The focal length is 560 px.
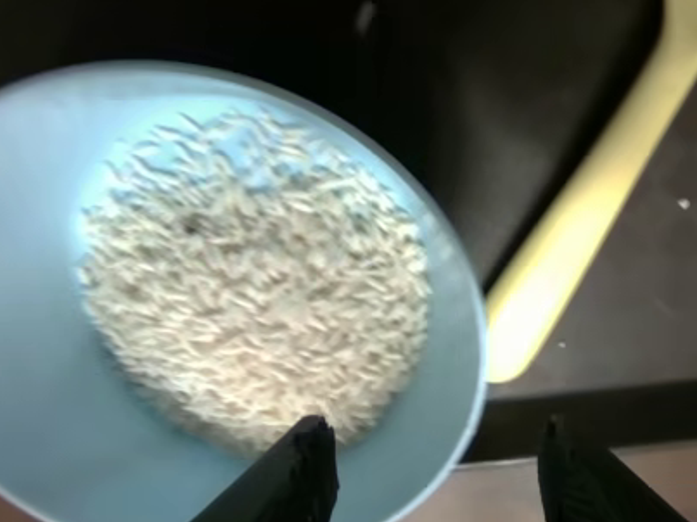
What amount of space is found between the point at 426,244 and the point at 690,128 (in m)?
0.075

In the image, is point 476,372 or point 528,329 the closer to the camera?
point 476,372

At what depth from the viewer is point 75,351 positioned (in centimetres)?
16.2

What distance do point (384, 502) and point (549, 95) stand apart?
0.351 ft

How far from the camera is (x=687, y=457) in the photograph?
180 mm

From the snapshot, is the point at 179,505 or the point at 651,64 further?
the point at 179,505

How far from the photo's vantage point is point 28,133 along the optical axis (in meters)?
0.118

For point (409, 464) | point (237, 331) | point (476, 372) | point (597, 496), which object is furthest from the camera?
point (237, 331)

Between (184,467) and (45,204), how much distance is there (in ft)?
0.251

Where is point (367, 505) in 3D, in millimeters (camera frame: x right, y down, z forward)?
(5, 59, 138)

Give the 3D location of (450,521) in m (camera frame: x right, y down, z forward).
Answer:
(0.037, 0.093, 0.199)

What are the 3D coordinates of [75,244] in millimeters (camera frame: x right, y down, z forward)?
(-68, -4, 154)

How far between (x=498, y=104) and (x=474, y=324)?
0.059 metres

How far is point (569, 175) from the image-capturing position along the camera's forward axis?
5.57 inches

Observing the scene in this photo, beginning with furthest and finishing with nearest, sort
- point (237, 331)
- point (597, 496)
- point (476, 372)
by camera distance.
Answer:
point (237, 331) → point (476, 372) → point (597, 496)

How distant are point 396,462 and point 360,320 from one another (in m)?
0.036

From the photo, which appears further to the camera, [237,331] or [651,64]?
[237,331]

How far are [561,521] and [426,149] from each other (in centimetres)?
9.5

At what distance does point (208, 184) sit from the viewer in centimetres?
14.7

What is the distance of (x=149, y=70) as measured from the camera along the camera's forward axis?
10.0 centimetres

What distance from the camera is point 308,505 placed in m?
0.087

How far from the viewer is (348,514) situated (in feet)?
0.459

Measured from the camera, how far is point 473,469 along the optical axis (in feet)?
0.563
